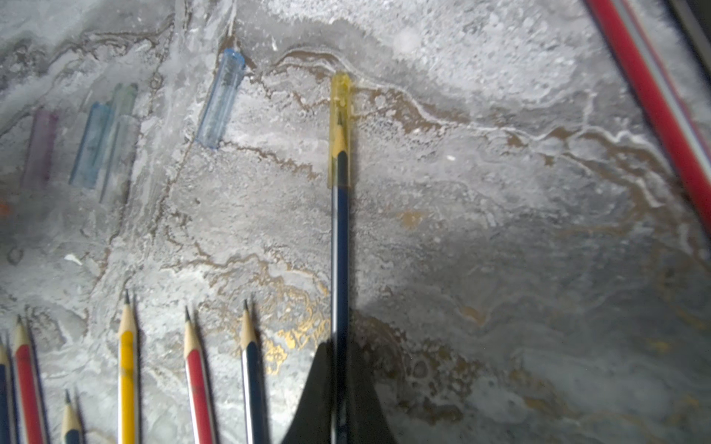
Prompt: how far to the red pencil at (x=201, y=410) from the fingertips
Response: 7.1 centimetres

